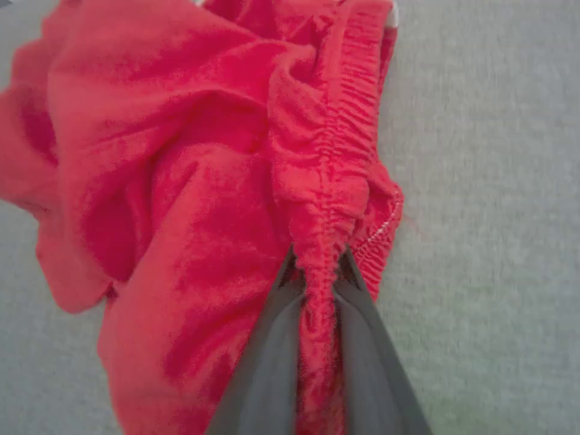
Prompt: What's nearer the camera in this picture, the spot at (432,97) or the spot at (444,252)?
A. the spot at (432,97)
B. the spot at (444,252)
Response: B

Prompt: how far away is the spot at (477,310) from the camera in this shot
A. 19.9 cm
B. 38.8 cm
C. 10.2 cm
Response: C

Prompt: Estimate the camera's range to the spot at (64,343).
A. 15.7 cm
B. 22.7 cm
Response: A

